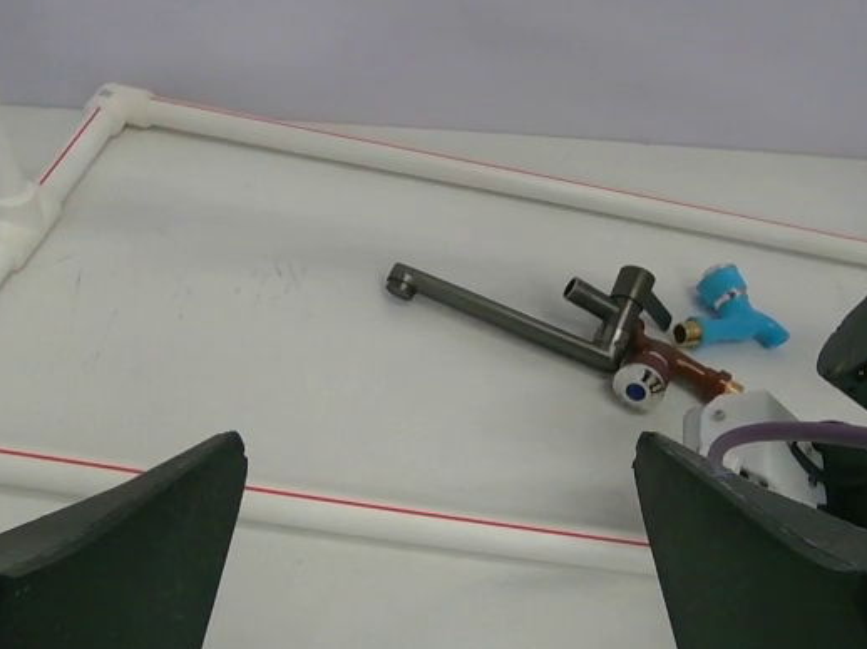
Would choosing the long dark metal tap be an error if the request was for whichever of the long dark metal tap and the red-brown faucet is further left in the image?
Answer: no
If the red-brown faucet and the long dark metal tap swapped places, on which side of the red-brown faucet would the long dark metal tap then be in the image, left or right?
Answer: right
